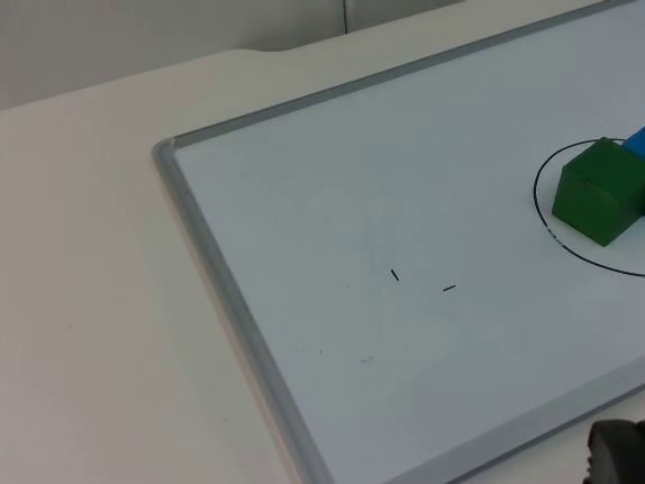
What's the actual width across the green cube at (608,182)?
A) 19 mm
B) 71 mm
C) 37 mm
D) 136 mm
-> B
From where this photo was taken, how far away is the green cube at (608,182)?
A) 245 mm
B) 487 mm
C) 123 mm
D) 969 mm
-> B
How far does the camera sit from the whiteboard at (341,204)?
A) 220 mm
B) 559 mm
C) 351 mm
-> B
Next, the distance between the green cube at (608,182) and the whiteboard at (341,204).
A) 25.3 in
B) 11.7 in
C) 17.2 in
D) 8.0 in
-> D
